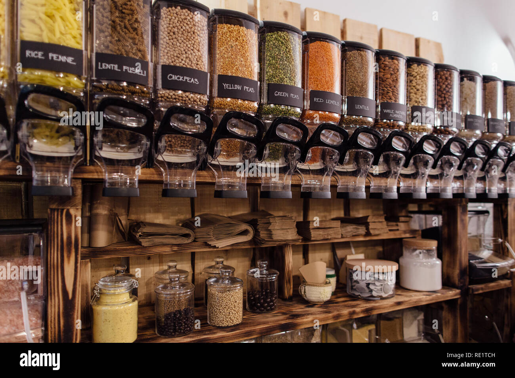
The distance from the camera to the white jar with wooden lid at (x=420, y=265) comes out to 1.74 m.
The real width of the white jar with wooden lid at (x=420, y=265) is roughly 0.18 m.
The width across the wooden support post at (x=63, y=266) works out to 0.08 m.
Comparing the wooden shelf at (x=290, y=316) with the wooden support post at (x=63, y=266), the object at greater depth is the wooden shelf.
